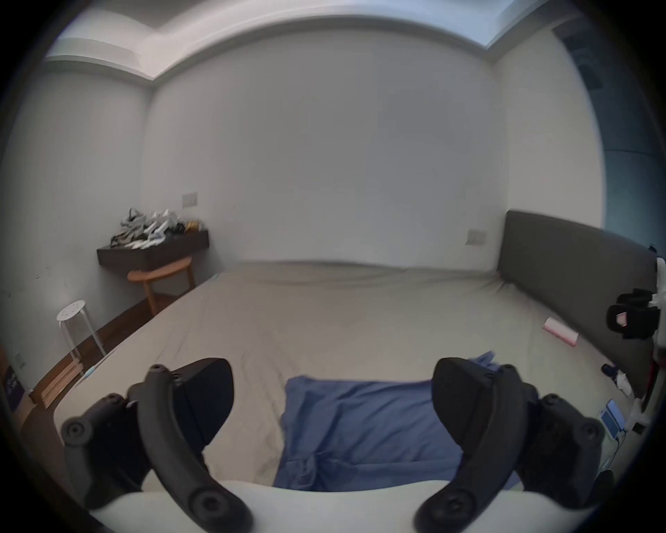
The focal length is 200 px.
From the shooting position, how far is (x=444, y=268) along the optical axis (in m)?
1.282

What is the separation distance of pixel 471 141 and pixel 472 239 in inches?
28.50

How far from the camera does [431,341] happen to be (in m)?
0.583

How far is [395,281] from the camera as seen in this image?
1069 mm

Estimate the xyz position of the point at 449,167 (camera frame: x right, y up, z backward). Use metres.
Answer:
(0.778, 0.668, -1.060)

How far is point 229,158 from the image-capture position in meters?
1.146

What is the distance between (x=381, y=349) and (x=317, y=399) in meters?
0.264

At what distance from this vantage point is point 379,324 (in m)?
0.692

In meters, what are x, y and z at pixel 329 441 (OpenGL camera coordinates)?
(-0.008, -0.344, -0.290)

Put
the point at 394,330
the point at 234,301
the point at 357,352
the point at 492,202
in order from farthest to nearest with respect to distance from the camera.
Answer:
the point at 492,202, the point at 234,301, the point at 394,330, the point at 357,352

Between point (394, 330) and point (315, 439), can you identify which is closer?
point (315, 439)

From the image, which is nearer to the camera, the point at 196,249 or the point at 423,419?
the point at 423,419

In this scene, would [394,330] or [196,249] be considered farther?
[196,249]

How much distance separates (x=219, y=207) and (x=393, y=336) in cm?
140.4

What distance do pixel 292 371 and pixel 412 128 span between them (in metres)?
1.435

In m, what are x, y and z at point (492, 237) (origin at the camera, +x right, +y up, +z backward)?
(1.208, 0.224, -1.174)

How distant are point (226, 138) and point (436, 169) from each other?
4.862ft

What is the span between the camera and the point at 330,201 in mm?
1208

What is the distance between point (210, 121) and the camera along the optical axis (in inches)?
41.03

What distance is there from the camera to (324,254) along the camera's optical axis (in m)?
1.322

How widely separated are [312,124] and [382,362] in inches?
52.68

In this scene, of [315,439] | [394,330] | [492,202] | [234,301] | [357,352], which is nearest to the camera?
[315,439]

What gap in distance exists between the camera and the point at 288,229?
1.286 metres
